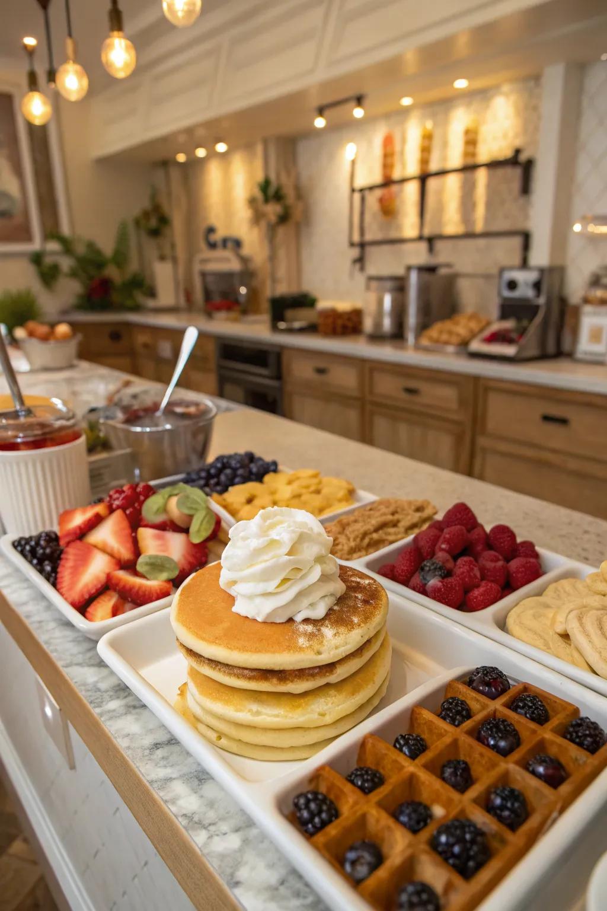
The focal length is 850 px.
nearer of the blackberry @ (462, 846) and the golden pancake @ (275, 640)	the blackberry
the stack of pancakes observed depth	0.432 m
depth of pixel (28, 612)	0.582 m
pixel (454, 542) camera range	0.576 m
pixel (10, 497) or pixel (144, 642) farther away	pixel (10, 497)
